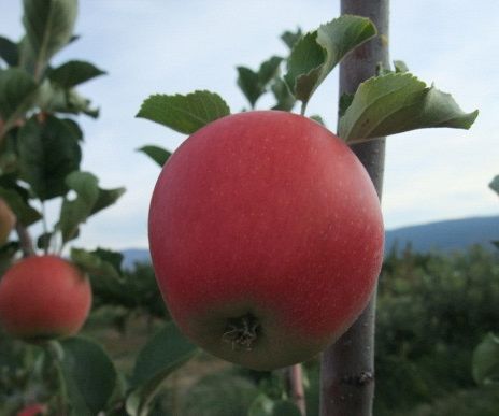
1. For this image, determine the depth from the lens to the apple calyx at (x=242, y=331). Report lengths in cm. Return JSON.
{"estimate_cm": 33.4}
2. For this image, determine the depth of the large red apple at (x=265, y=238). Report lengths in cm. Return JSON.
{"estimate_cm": 31.5}
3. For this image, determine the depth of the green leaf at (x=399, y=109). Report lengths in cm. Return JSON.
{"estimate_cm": 34.4}
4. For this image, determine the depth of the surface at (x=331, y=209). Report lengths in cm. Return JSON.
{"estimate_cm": 32.4}
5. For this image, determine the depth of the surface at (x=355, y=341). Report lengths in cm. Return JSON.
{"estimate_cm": 36.4}
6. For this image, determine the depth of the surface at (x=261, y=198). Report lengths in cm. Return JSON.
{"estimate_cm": 31.9}
